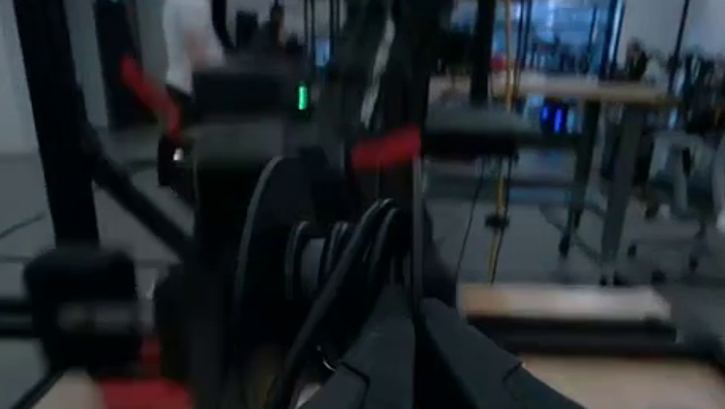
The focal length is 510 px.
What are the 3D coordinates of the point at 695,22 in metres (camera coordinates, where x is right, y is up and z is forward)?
(2.996, 1.626, 4.650)

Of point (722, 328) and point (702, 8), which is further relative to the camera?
point (702, 8)

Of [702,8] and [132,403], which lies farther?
[702,8]

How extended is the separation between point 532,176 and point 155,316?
3.407 meters

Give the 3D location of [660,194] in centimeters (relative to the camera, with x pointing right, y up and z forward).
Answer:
(191.5, 6.4, 327.5)

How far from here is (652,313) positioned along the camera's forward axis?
678 millimetres

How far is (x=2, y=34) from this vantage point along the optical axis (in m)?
4.858

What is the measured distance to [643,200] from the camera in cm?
363.2

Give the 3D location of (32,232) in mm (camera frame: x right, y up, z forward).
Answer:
(-2092, -177, 3239)

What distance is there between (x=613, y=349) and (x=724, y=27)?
5.120 m

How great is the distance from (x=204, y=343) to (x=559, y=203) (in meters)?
3.076

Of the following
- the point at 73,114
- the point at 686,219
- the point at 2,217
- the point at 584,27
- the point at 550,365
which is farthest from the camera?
the point at 584,27

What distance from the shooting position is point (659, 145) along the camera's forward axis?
3.393m

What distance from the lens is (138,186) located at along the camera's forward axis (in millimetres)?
565

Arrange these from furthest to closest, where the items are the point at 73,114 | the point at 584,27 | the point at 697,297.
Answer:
the point at 584,27
the point at 697,297
the point at 73,114

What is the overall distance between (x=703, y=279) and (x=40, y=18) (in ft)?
10.449

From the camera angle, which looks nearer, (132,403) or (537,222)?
(132,403)

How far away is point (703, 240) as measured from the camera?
10.627 ft

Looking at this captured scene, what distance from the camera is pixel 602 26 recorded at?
4554 millimetres

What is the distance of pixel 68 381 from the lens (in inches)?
20.81

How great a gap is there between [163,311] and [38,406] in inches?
15.23

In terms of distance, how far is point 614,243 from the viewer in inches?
105.15

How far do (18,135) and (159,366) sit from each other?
590.7 cm
